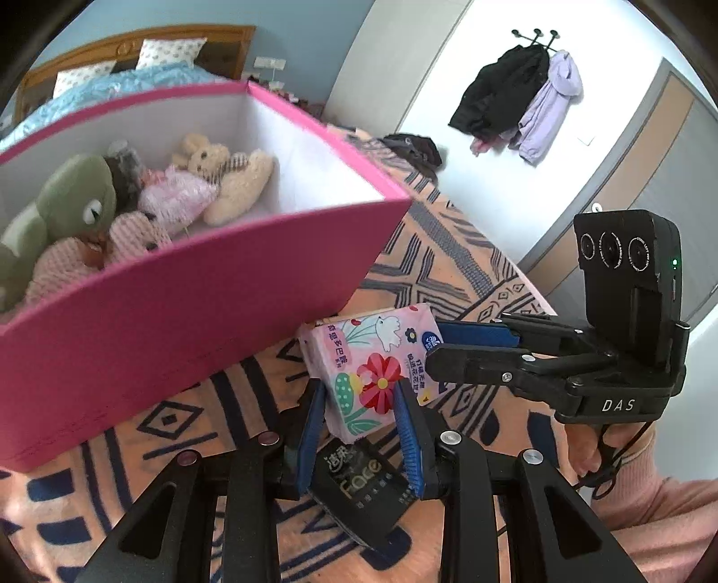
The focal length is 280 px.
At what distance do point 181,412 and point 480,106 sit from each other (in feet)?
4.892

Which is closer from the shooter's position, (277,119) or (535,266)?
(277,119)

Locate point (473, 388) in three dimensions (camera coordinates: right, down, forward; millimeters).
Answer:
(97, 62, 219)

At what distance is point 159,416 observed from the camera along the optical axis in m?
0.117

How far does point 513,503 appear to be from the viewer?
0.057m

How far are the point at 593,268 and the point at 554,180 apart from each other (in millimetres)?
1324

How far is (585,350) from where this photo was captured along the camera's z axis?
0.129 m

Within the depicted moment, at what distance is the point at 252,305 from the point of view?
0.117m

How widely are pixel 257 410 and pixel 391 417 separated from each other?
0.077 m

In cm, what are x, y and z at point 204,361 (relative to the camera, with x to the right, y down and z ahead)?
(-8.0, 2.3, 12.5)

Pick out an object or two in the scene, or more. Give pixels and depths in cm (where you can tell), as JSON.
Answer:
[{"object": "beige teddy bear", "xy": [228, 175], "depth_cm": 19.7}, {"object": "pink flowered tissue pack", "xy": [374, 365], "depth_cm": 12.4}, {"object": "pink box", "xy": [179, 309], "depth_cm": 8.3}, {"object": "green plush frog", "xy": [67, 215]}]

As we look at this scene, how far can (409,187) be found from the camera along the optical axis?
410 millimetres

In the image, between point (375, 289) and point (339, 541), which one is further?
point (375, 289)

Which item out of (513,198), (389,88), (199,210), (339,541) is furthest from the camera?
(389,88)

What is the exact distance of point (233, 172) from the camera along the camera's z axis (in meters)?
0.197

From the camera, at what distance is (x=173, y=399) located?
126mm

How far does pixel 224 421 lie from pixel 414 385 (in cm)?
10.6

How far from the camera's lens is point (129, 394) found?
0.093m
